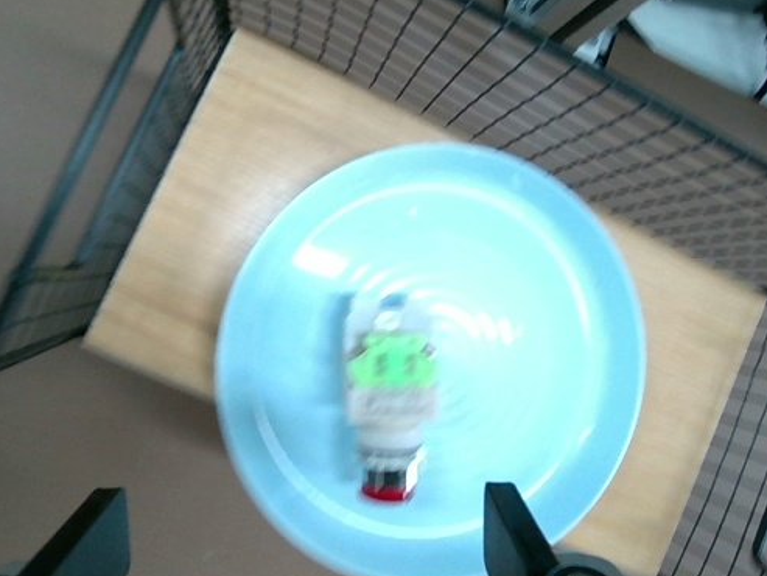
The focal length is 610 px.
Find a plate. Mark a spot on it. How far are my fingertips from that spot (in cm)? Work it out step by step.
Where the fingertips would meet: at (309, 497), depth ≈ 16.4 cm
Plate: at (458, 228), depth ≈ 27.2 cm
Forward = object depth - fingertip depth = 27.2 - 16.4 = 10.8 cm
Right of the fingertips ≈ 6.0 cm
Down from the fingertips ≈ -8.1 cm
Total distance = √(forward² + right² + down²) = √(10.8² + 6.0² + (-8.1)²) = 14.8 cm
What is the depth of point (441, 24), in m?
0.231
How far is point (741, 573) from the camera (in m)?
0.269
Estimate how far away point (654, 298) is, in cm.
29.3
